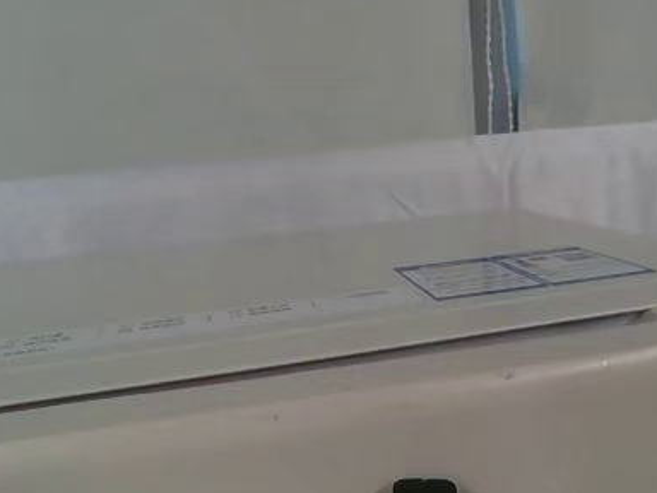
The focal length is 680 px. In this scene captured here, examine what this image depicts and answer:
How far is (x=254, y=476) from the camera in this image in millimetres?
167

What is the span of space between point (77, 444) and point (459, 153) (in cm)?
40.3

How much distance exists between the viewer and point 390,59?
2.428 ft

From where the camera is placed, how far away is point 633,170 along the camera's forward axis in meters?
0.538

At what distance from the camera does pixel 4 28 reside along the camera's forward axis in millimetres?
699

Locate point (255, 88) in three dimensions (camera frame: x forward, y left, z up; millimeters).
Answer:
(732, 76, 168)

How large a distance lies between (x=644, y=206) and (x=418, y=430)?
1.456 ft

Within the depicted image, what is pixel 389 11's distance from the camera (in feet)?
2.404

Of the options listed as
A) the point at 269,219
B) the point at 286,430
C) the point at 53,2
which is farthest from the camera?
the point at 53,2

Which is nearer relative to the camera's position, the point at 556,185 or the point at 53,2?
the point at 556,185

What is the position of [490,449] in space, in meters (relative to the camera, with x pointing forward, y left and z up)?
(0.174, -0.042, -0.053)

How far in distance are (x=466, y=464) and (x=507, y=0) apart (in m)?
0.665

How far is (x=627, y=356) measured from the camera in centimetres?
18.1

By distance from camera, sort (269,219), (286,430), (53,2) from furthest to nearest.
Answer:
(53,2) → (269,219) → (286,430)

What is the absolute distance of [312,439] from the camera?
0.555 feet

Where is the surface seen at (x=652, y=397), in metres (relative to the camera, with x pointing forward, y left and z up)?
(0.182, -0.091, -0.042)

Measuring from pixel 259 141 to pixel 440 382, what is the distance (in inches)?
23.41

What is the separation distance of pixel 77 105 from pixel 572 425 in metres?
0.657

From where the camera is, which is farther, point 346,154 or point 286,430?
point 346,154

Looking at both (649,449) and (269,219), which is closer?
(649,449)

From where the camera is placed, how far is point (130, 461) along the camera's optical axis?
0.168 meters

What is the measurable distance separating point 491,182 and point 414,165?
62mm

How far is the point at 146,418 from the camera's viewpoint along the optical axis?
0.174 meters
